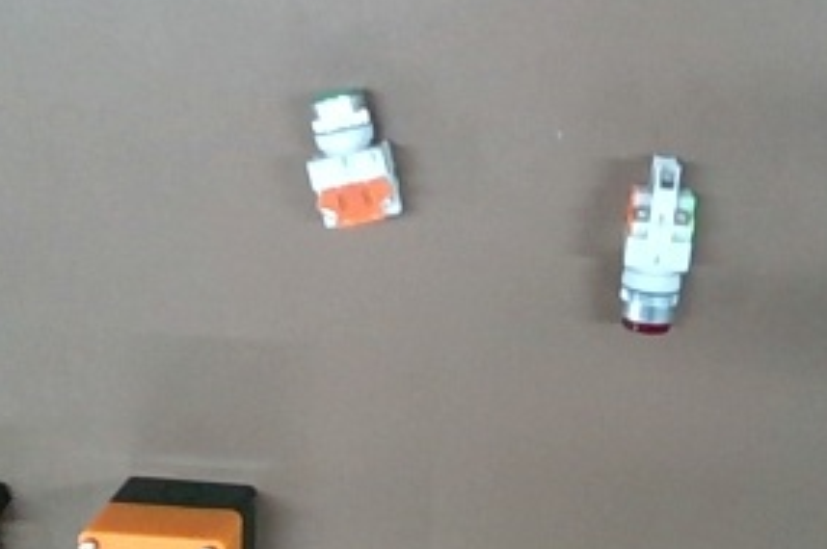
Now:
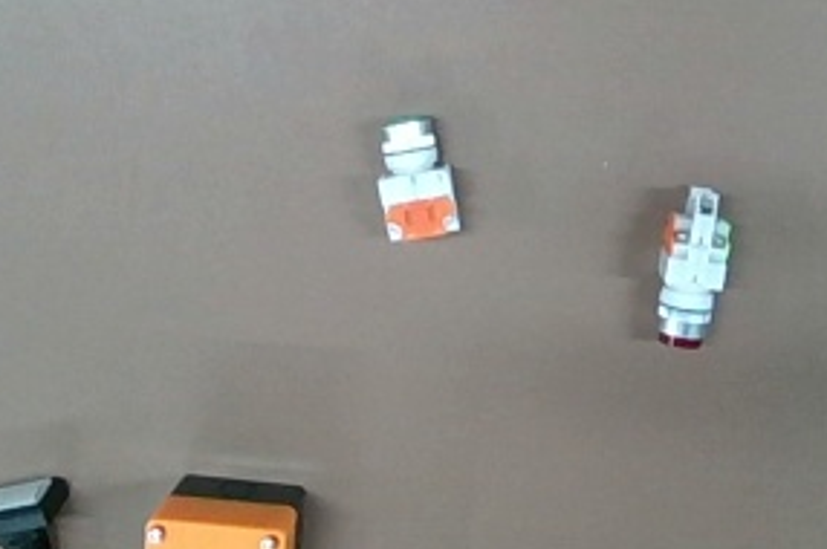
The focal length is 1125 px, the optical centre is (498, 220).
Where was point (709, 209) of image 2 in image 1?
[671, 182]
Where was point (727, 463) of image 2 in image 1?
[704, 452]
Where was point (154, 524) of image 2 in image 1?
[87, 536]
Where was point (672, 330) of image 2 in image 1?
[635, 315]
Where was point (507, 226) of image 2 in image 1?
[454, 205]
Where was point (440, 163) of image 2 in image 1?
[376, 140]
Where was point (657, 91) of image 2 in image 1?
[613, 51]
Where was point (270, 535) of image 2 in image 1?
[208, 546]
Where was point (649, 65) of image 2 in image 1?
[603, 23]
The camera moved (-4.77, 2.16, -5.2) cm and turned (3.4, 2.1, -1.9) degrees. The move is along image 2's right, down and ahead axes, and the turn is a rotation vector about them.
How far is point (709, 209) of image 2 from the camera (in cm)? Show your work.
Same point in image 1: (671, 182)
Lens distortion: small
With the camera's turn undone = (671, 182) rotated by (-3.4, -2.1, 1.9) degrees = (629, 254)
Shift in x = 629 - 709 = -80 px
Pixels from centre = 629 - 498 = 131 px
Depth = (focal length * move right - pixels from centre * move ahead) / shift = (1125 * (-4.77) - 131 * (-5.2)) / (-80) = (-5366.25 - (-681.2)) / (-80) = -4685.05 / (-80) = 58.6 cm
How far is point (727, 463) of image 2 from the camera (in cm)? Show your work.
Same point in image 1: (704, 452)
Lens distortion: small
With the camera's turn undone = (704, 452) rotated by (-3.4, -2.1, 1.9) degrees = (655, 527)
Shift in x = 655 - 727 = -72 px
Pixels from centre = 655 - 498 = 157 px
Depth = (focal length * move right - pixels from centre * move ahead) / shift = (1125 * (-4.77) - 157 * (-5.2)) / (-72) = (-5366.25 - (-816.4)) / (-72) = -4549.85 / (-72) = 63.2 cm
